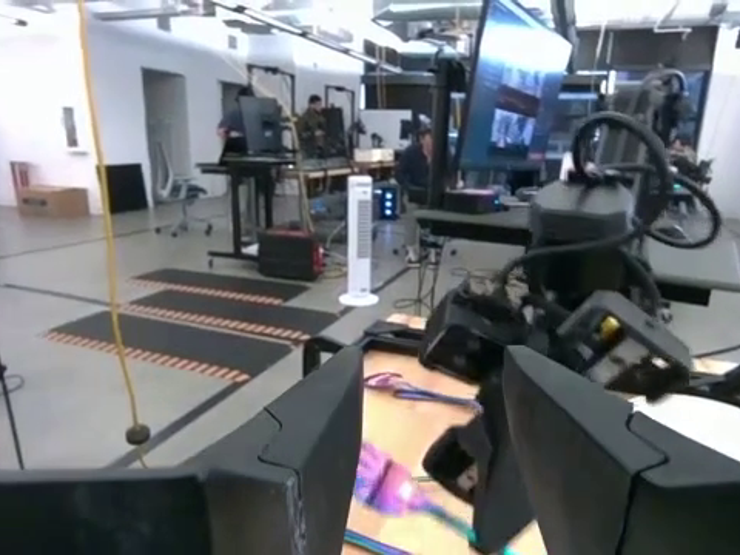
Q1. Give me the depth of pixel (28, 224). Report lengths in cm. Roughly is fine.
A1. 584

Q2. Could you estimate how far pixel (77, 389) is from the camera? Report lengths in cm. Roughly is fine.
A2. 243

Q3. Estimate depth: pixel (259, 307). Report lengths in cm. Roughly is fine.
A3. 359

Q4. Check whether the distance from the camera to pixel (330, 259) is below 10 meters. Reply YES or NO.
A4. YES

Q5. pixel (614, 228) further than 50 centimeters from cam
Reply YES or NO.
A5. NO

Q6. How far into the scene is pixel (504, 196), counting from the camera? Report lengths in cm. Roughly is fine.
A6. 154

